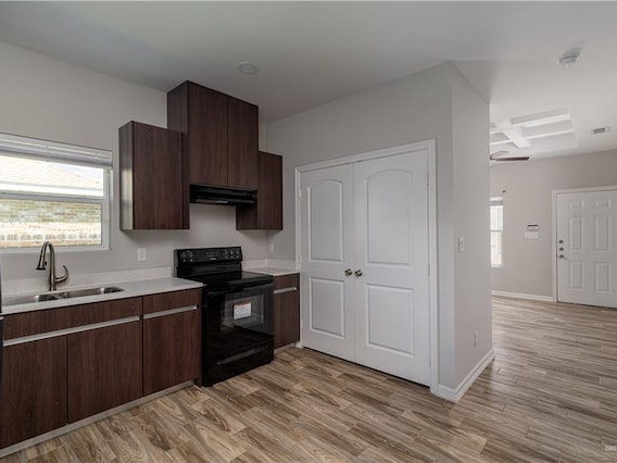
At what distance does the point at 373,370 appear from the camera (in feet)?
10.2

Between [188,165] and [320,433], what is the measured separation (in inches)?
94.5

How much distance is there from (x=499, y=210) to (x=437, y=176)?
4552 millimetres

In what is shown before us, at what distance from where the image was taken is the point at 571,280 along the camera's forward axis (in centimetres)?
560

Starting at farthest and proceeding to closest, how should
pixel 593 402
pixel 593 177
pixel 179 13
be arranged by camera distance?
1. pixel 593 177
2. pixel 593 402
3. pixel 179 13

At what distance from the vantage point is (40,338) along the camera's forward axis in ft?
6.97

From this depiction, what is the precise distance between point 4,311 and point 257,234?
2.44 meters

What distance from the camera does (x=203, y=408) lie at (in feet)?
8.32

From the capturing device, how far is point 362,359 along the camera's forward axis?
3211 millimetres

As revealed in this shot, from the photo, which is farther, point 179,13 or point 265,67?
point 265,67

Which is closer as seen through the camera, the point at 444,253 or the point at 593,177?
the point at 444,253

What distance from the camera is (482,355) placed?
3122 mm

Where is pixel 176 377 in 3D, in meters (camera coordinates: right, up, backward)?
(-1.06, -1.18, -2.71)

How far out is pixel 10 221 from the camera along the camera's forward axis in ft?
8.14

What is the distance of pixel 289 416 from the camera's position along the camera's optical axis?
7.88ft

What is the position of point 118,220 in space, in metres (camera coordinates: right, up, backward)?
(-1.66, 0.10, -2.96)

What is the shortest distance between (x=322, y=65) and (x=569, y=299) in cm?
590

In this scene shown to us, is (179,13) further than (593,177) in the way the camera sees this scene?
No

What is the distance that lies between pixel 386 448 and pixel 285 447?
630mm

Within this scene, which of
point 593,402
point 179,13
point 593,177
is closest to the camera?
point 179,13

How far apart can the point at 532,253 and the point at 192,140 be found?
6.07 m

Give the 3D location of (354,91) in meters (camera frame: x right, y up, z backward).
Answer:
(0.45, 1.35, -3.20)

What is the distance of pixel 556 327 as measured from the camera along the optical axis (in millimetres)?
4345
